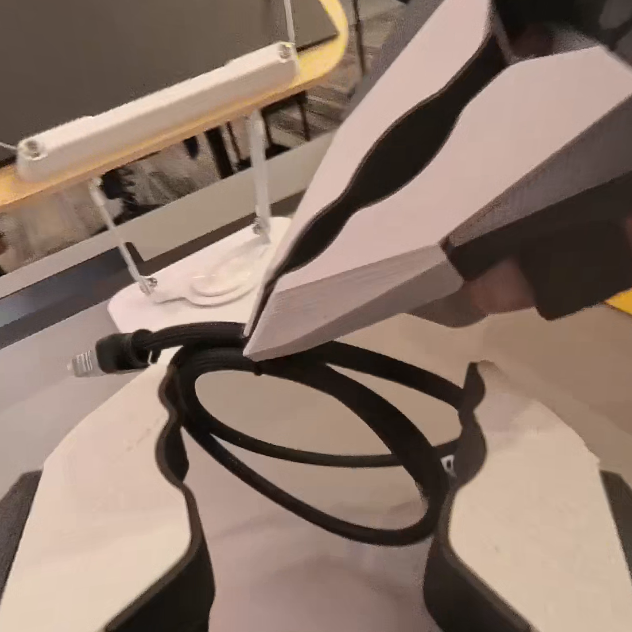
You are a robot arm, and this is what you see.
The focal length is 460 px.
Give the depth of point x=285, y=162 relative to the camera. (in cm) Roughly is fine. 72
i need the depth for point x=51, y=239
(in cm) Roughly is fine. 257
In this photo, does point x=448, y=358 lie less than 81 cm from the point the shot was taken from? Yes.
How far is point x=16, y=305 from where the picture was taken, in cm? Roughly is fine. 56
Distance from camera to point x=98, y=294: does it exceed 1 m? No.
